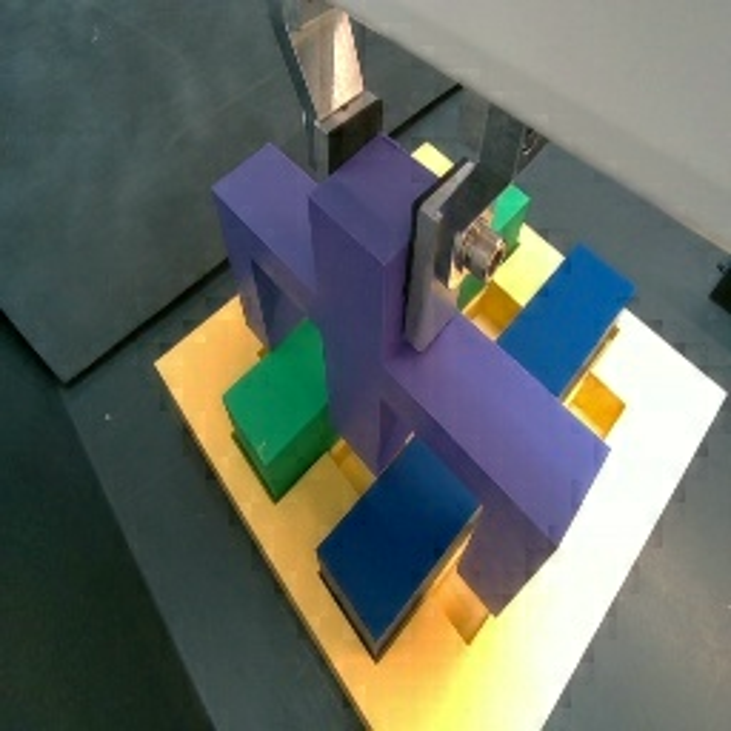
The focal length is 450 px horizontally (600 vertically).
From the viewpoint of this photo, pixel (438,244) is 11.0 cm away.
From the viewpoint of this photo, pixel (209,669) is 23.7 cm away.
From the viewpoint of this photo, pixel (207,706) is 23.0 cm away.
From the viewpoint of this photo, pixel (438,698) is 18.5 cm away.
